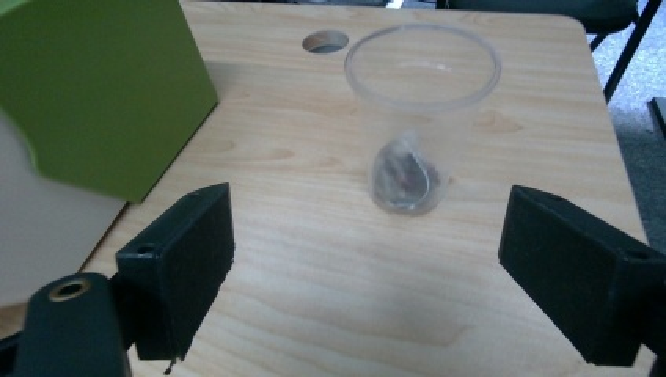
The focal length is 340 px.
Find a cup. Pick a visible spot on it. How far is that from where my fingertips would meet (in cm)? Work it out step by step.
Where the fingertips would meet: at (359, 208), depth ≈ 11.2 cm
Cup: at (421, 66), depth ≈ 18.8 cm
Forward = object depth - fingertip depth = 18.8 - 11.2 = 7.6 cm
Right of the fingertips ≈ 4.0 cm
Down from the fingertips ≈ -7.4 cm
Straight-line distance = sqrt(forward^2 + right^2 + down^2) = sqrt(7.6^2 + 4.0^2 + (-7.4)^2) = 11.3 cm
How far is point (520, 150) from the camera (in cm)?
24.2
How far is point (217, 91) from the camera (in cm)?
32.2
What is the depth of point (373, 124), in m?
0.168
